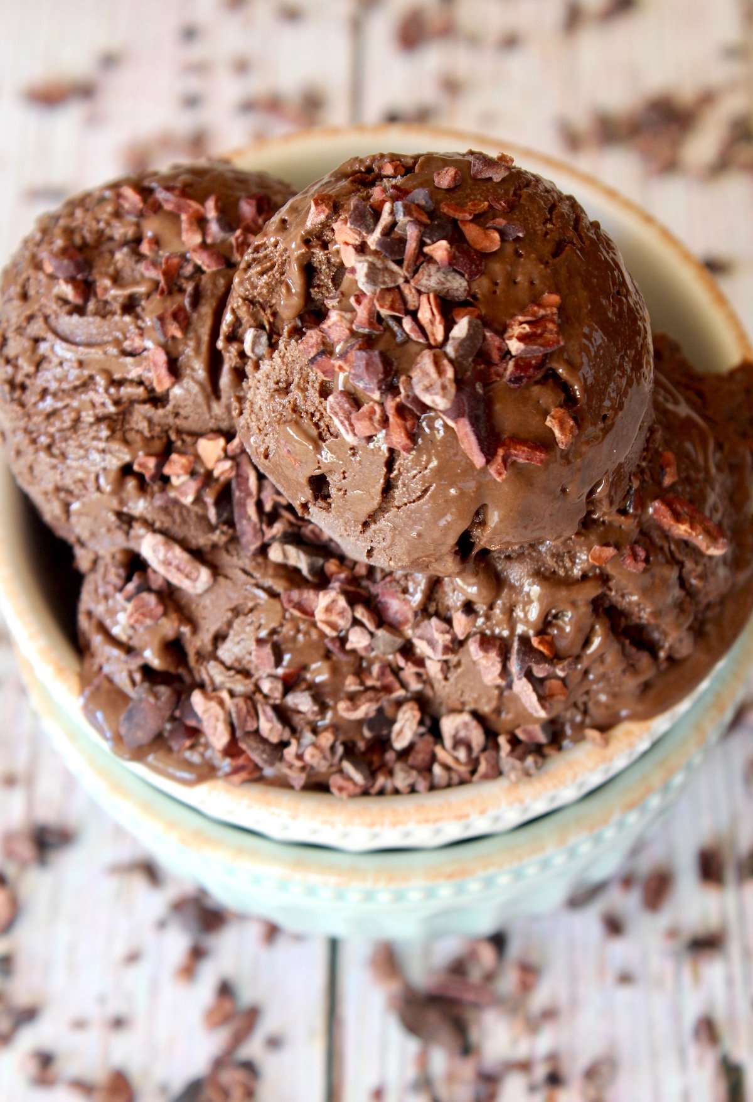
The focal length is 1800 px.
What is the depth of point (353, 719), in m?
0.245
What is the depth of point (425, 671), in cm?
24.4
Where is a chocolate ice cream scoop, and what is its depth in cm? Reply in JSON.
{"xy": [438, 358], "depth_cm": 21.1}
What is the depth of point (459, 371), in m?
0.212
